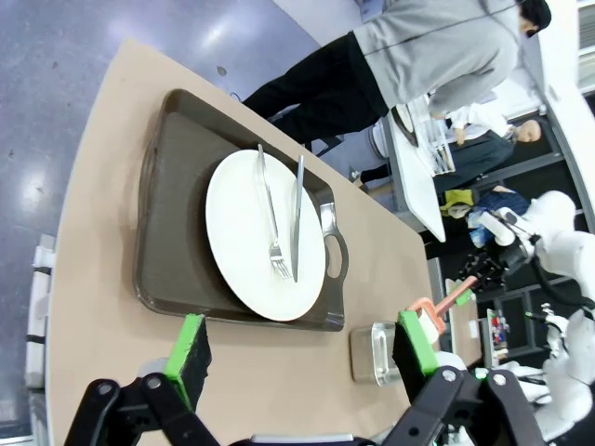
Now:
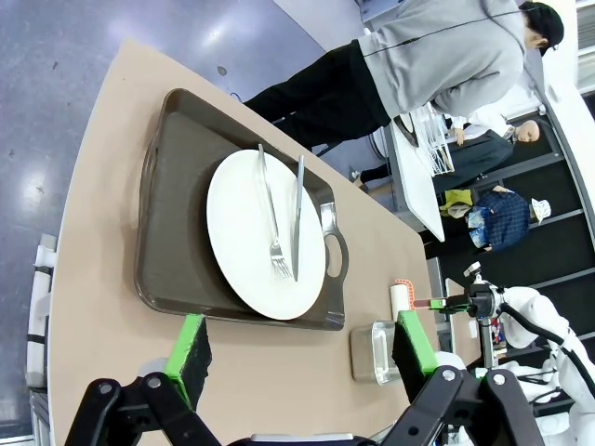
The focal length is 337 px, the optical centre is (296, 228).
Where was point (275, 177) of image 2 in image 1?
[275, 177]
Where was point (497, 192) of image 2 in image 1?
[498, 192]
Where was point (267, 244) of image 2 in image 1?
[266, 245]
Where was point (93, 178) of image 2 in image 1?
[92, 179]
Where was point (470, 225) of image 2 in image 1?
[470, 225]
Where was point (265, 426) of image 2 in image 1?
[265, 426]
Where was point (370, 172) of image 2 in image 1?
[370, 172]
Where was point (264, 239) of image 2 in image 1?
[264, 239]
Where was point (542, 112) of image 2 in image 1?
[542, 112]
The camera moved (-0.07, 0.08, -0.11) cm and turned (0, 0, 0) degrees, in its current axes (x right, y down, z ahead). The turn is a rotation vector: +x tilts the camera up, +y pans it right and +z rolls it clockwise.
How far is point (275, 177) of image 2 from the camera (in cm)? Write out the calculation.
Match in image 1: (275, 177)
Lens distortion: small
With the camera's turn undone = (275, 177) rotated by (0, 0, 0) degrees = (275, 177)
Shift in x = 275 - 275 = 0 px, too small to triangulate
Estimated depth: about 53.6 cm
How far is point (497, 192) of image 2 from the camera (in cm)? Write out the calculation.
Match in image 1: (498, 192)
Lens distortion: too large to triangulate
Estimated depth: about 296.0 cm
